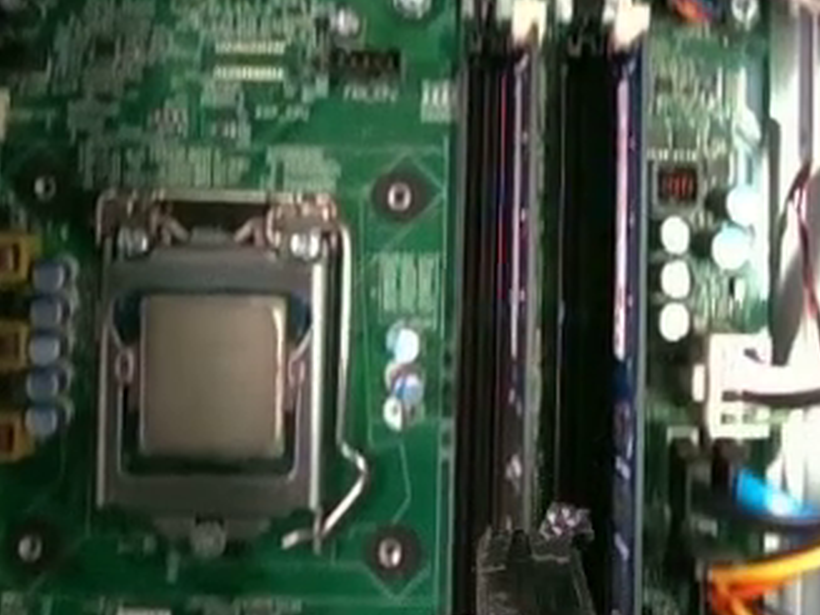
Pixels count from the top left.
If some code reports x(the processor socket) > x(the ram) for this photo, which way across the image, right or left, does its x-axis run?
Left.
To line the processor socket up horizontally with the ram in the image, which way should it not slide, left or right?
Left.
